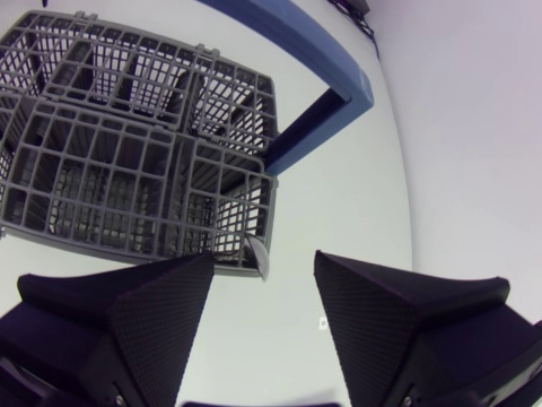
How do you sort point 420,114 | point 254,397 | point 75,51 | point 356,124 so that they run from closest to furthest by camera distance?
point 75,51 < point 254,397 < point 356,124 < point 420,114

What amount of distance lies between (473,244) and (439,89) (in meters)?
0.358

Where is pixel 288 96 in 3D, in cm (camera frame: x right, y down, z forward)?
(2.7, -16.2, 36.6)

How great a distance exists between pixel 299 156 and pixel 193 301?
94 millimetres

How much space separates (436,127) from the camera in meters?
0.476

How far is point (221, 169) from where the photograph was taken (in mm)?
148

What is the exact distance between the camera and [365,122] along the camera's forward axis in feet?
1.561

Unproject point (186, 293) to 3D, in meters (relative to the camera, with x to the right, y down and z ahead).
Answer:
(-0.032, 0.034, 0.090)

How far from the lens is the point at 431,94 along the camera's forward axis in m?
0.486

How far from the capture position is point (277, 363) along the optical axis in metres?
0.263

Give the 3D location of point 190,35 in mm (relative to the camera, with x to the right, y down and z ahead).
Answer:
(-113, -233, 290)

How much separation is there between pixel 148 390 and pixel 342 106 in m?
0.127

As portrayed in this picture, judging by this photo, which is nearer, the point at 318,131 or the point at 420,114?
the point at 318,131

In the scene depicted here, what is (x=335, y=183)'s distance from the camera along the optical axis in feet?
1.248

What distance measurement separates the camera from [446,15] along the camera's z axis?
42.0 cm

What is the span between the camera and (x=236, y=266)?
14.1 cm

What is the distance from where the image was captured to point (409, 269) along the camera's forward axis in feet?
1.511

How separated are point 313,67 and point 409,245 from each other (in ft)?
1.642

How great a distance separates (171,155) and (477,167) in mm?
527

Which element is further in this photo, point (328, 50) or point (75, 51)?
point (75, 51)

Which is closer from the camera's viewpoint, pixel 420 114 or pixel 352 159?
pixel 352 159

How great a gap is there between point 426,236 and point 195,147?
50.7 centimetres

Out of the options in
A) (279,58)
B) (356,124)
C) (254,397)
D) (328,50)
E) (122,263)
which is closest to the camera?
(328,50)
